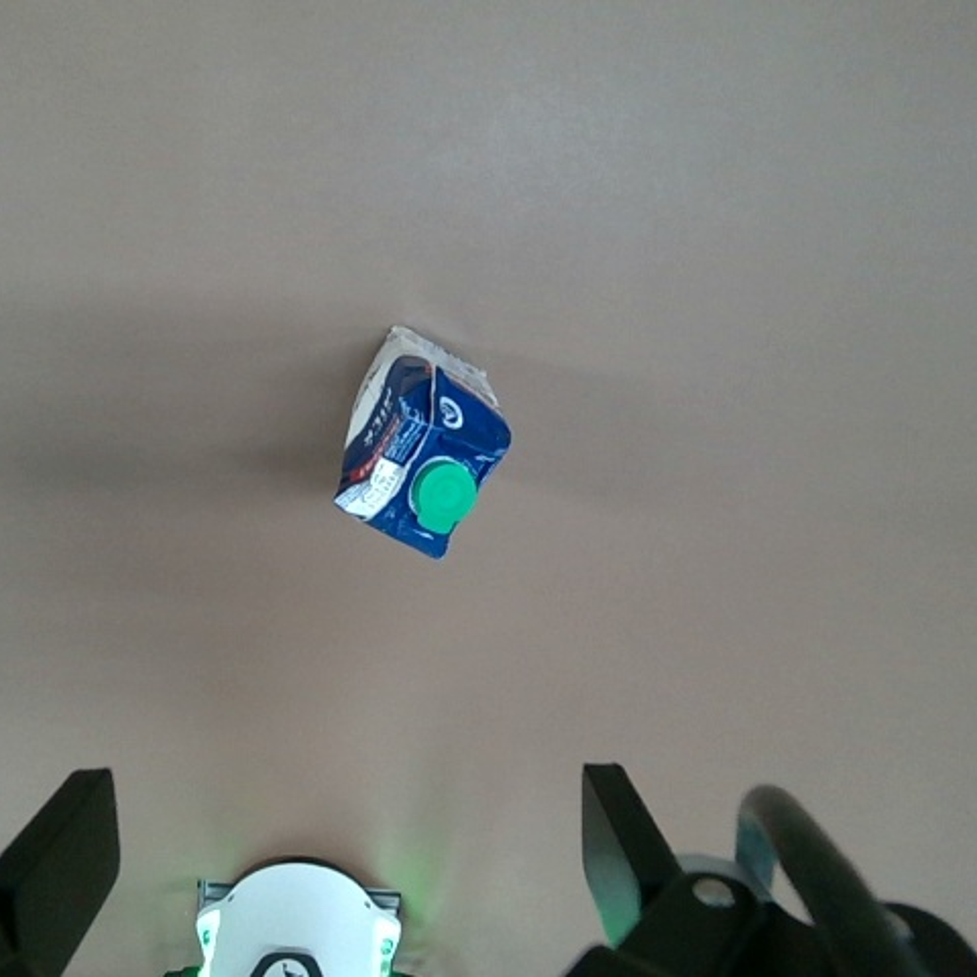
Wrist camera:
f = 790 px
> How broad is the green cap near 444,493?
1.4 inches wide.
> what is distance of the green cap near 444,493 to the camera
It's 15.2 inches away.
